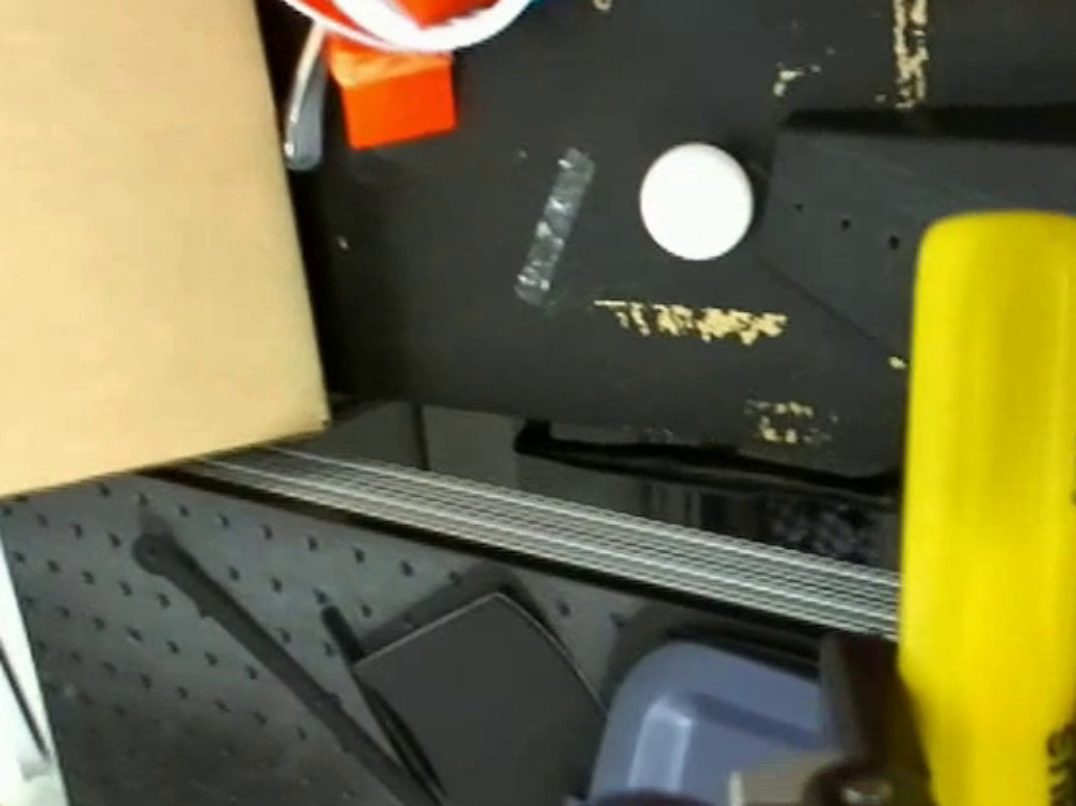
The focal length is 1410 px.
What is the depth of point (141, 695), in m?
0.71
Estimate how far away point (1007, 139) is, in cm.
43.9
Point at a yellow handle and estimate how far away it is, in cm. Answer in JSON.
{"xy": [999, 494], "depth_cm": 14.5}
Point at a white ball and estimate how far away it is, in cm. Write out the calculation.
Location: (697, 203)
Opposite edges: (697, 143), (697, 261)
Span in pixels = 261 - 143 = 118 px
Real span ≈ 4.1 cm
Distance from the camera = focal length * real span / span in pixels = 1410 * 4.1 / 118 = 49.0 cm
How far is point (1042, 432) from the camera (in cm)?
14.4
